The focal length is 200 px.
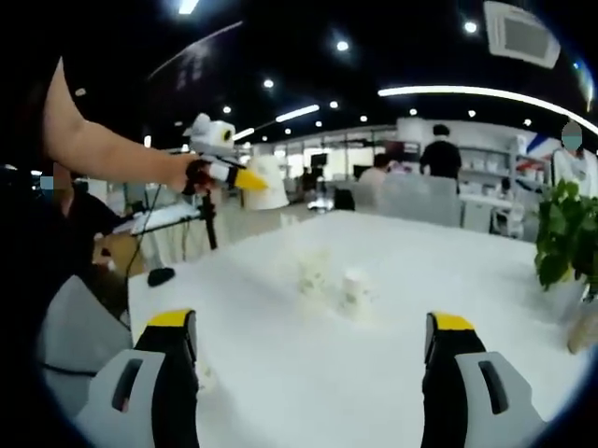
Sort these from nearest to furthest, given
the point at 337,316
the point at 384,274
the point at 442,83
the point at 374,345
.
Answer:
the point at 374,345
the point at 337,316
the point at 384,274
the point at 442,83

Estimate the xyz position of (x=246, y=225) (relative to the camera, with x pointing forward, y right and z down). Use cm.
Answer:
(423.1, -138.4, -3.3)

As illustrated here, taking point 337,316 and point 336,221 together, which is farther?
point 336,221

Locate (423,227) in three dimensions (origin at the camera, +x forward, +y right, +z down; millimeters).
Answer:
(874, 573, 2)

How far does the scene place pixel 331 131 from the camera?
5.471 m

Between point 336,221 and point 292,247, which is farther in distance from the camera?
point 336,221

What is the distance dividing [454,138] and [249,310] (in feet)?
17.036

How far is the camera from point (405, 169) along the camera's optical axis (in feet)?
9.013

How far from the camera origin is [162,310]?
1.080 feet

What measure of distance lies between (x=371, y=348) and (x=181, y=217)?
25.71 inches

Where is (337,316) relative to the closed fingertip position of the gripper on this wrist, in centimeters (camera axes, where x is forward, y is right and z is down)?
(21.8, 4.3, 11.5)

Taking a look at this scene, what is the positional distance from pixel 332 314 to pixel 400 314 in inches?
5.34

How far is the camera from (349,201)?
464.2cm

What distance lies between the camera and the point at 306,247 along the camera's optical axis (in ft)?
2.285

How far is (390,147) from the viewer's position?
8.723ft

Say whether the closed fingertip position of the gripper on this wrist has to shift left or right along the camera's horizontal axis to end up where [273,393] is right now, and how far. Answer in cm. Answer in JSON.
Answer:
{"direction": "left", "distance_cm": 5.8}

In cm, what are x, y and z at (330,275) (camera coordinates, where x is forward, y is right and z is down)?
(49.8, 5.5, 12.6)

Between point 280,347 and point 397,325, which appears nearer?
point 280,347

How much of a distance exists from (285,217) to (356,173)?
2318 mm

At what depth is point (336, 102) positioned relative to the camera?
3.749 m

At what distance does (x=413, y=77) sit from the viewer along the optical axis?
2.321m

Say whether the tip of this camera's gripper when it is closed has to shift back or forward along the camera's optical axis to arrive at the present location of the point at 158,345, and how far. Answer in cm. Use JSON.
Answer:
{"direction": "back", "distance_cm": 7.0}

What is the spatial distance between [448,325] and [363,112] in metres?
5.479

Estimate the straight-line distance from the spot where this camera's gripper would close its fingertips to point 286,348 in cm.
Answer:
20.6

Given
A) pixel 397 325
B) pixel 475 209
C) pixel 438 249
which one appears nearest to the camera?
pixel 397 325

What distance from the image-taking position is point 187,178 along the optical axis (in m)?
0.310

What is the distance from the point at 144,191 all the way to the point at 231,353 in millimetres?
6733
